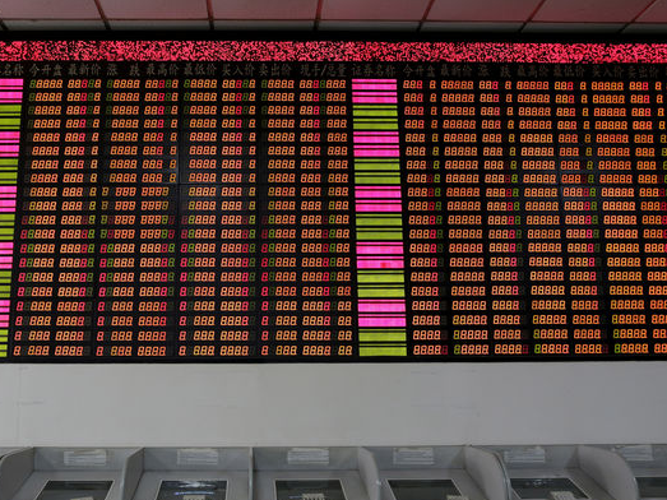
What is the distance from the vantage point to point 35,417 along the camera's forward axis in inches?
125

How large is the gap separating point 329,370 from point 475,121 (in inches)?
65.6

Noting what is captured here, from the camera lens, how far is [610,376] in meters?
3.58

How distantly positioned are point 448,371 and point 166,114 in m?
2.15

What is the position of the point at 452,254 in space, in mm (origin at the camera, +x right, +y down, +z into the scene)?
(656, 28, 3545)

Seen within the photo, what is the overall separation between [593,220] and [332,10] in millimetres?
1892

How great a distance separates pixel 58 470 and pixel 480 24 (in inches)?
137

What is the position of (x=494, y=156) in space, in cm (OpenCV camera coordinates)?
(91, -54, 367)

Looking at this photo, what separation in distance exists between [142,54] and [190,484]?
2.44m

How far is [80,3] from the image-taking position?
10.8 feet

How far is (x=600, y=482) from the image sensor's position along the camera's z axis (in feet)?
10.8

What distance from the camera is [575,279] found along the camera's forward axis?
3590 mm

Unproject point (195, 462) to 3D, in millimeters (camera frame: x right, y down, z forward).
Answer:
(-742, 1144, 3220)

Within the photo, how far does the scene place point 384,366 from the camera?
3427 millimetres

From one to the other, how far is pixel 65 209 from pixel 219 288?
0.98 m

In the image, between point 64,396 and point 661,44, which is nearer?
point 64,396

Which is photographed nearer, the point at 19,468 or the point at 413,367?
the point at 19,468

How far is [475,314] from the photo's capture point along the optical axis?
11.5ft

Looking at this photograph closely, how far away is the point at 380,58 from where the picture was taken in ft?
12.2

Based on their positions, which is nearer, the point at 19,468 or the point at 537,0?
the point at 19,468

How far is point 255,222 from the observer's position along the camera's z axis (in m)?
3.44
